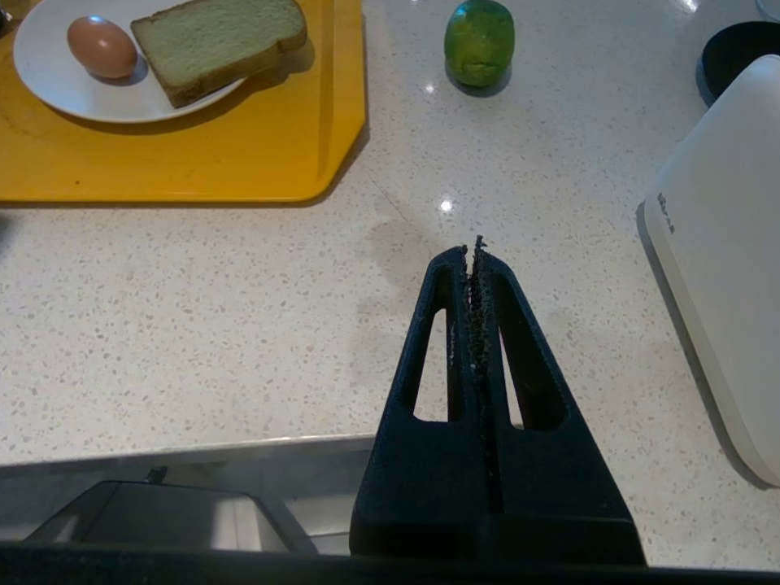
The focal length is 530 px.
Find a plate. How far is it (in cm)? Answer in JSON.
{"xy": [124, 99], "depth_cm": 42.1}
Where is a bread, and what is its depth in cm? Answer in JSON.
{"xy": [210, 41], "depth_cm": 42.7}
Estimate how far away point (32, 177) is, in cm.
38.7
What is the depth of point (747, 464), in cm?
34.1
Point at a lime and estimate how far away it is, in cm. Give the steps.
Pixel: (481, 30)
Edge pixels: (444, 43), (514, 43)
Size in pixels = 514 − 444 = 70 px
Physical size ≈ 6.0 cm
Depth = focal length × physical size / size in pixels = 530 × 6.0 / 70 = 45.4 cm
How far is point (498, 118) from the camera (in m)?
0.468
